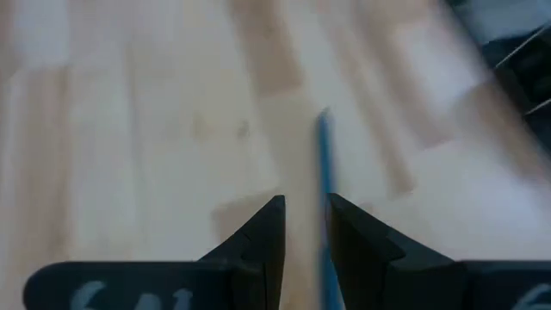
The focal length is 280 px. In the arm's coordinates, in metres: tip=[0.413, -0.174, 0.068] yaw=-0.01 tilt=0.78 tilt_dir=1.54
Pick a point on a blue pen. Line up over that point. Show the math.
Blue pen: at (330, 294)
Going straight down, the gripper lands at: (293, 235)
Offset right in the image ≈ 0.021 m
Offset up in the image ≈ -0.034 m
Image right, in the arm's axes = (cos(yaw), sin(yaw)) = (cos(-0.01), sin(-0.01)) = (1.000, -0.010)
Image up, in the arm's axes = (-sin(yaw), cos(yaw)) = (0.010, 1.000)
Move = offset right * image right + offset up * image up = 0.021 * (1.000, -0.010) + (-0.034) * (0.010, 1.000) = (0.021, -0.034) m
New position = tip + move = (0.413, -0.174) + (0.021, -0.034) = (0.434, -0.208) m
Length of the move = sqrt(0.021^2 + (-0.034)^2) = 0.040 m
Lined up before moving (within 0.02 m)? 0.040 >= 0.02, so no
